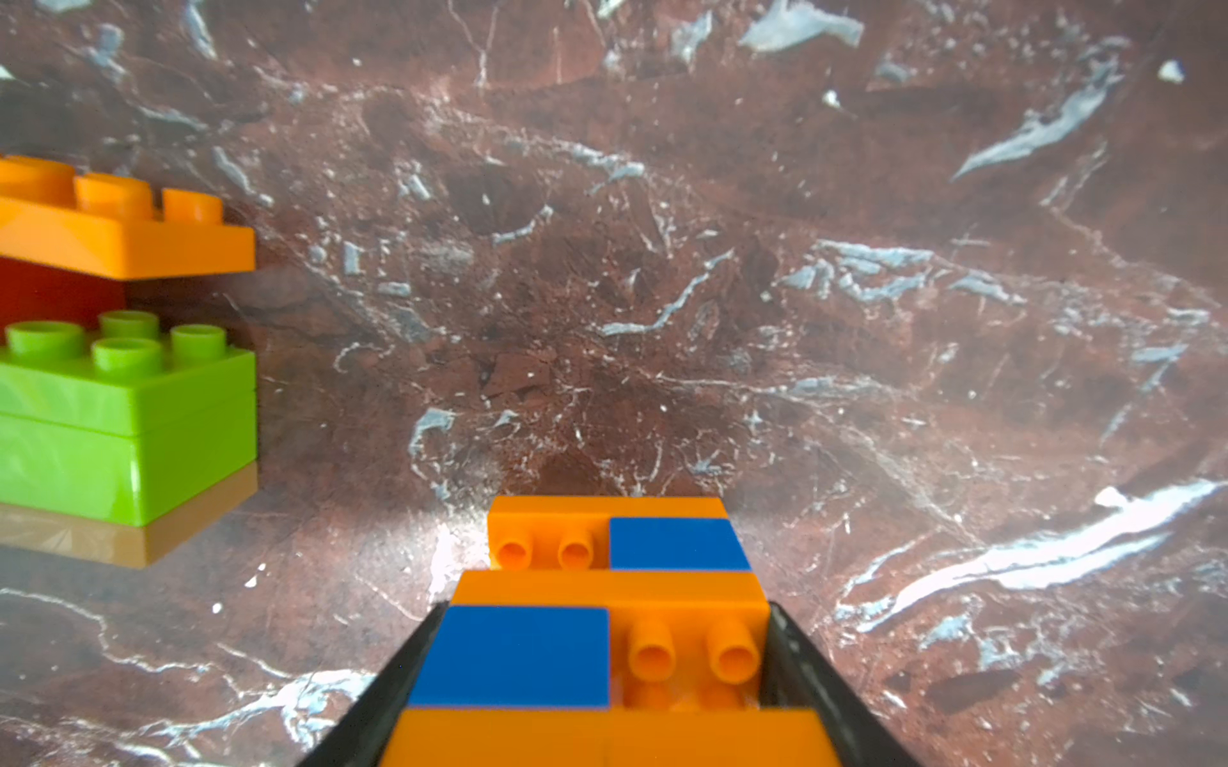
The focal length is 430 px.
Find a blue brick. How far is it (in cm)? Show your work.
Position in the image: (509, 656)
Edges: (427, 656), (609, 658)
Apparent size = sqrt((609 - 427)^2 + (658 - 656)^2) = 182 px
Actual size: about 3.1 cm
Depth = focal length * actual size / apparent size = 430 * 3.1 / 182 = 7.3 cm
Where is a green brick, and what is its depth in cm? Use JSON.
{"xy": [121, 381], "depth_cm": 8.3}
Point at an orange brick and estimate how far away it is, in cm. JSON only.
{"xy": [547, 531], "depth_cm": 11.3}
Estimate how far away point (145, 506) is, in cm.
8.9
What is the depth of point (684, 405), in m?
0.116
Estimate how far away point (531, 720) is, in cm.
6.2
